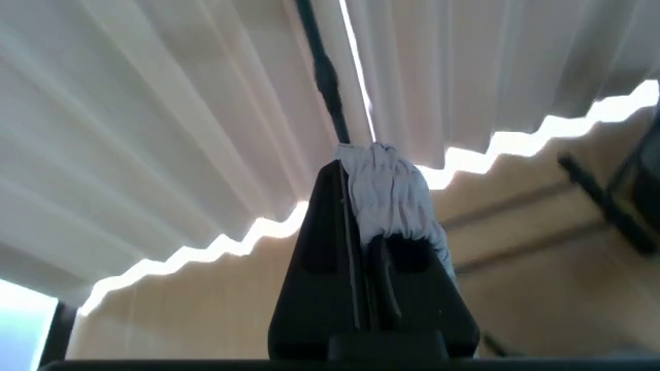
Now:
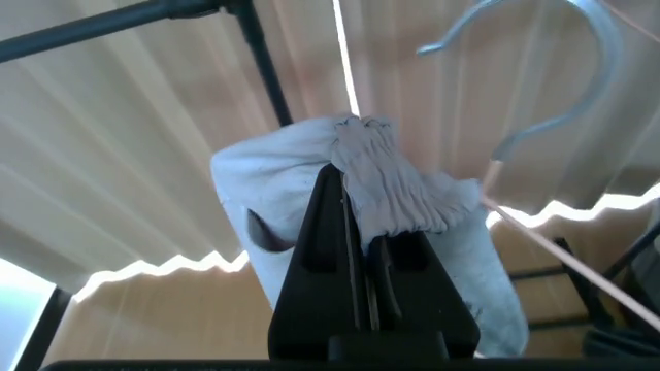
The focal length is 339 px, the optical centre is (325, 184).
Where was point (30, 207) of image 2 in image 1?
[17, 215]
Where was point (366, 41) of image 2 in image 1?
out of view
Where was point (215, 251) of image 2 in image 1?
[222, 234]
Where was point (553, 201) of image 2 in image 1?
[548, 116]
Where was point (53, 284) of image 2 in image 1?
[55, 300]
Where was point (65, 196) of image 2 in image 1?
[54, 195]
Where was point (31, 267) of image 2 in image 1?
[28, 285]
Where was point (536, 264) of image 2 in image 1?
[545, 181]
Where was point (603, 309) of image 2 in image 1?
[619, 208]
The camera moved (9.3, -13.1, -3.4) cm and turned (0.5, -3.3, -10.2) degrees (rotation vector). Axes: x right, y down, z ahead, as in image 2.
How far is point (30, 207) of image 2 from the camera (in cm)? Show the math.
Match in image 1: (17, 215)
Lens distortion: small
Without the rotation = (17, 215) rotated by (-0.5, 3.3, 10.2) degrees = (50, 166)
Shift in y = 166 - 207 = -41 px
Pixels from centre = 166 - 184 = -18 px
Depth = (focal length × move down - pixels from centre × move ahead) / shift = (339 × (-13.1) - (-18) × (-3.4)) / (-41) = (-4440.9 - 61.2) / (-41) = -4502.1 / (-41) = 109.8 cm
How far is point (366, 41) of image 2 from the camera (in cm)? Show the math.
Match in image 1: out of view, so can't triangulate
Estimated depth ≈ 67.7 cm
